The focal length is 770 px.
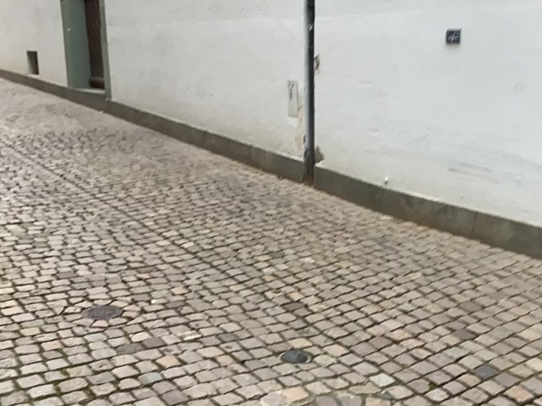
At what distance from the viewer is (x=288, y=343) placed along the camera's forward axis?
3459 millimetres

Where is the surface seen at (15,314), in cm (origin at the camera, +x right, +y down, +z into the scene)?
(-120, 52, 368)

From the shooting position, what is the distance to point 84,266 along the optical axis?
438 centimetres

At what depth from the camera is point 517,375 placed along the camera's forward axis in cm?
310

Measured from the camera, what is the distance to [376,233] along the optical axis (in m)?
4.87

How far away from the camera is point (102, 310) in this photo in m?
3.76

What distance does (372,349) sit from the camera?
3.38 meters

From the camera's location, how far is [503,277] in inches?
161

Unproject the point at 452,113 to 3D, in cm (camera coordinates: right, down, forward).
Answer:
(111, -55, 474)

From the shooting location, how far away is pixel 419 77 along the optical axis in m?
4.91

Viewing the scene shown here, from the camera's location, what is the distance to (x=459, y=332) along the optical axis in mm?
3511

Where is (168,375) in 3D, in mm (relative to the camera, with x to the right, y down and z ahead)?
(-413, 696, 3113)
